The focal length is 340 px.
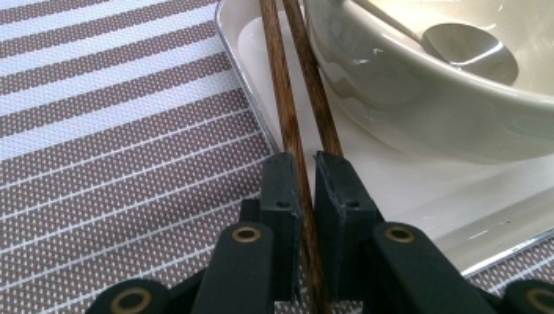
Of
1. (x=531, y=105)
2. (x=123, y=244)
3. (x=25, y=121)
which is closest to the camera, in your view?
(x=531, y=105)

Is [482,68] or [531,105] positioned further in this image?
[482,68]

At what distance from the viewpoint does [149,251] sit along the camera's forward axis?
11.8 cm

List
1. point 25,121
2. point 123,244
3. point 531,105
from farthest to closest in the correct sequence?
point 25,121 > point 123,244 > point 531,105

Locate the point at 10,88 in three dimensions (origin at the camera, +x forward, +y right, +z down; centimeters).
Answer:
(14.8, -11.9, -3.0)

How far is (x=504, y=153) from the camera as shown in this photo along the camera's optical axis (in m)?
0.099

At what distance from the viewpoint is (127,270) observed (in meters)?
0.114

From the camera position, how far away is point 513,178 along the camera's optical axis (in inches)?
5.37

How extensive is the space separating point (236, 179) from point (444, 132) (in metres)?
0.074

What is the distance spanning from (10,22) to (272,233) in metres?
0.184

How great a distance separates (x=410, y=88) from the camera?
0.084 m

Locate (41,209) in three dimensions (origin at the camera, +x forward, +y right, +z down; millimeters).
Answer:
(123, -87, 19)

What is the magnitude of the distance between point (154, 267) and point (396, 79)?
9.6cm

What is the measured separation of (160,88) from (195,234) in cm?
7.0

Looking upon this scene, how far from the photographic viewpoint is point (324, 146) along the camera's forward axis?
0.402 ft

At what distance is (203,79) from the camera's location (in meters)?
0.155

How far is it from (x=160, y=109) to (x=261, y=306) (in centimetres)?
11.5

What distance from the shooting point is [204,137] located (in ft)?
0.460

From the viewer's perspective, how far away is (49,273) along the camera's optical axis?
11.2 cm

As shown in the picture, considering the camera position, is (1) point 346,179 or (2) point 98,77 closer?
(1) point 346,179

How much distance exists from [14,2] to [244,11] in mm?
121

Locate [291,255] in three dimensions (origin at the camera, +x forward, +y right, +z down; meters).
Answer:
(0.075, 0.003, 0.022)
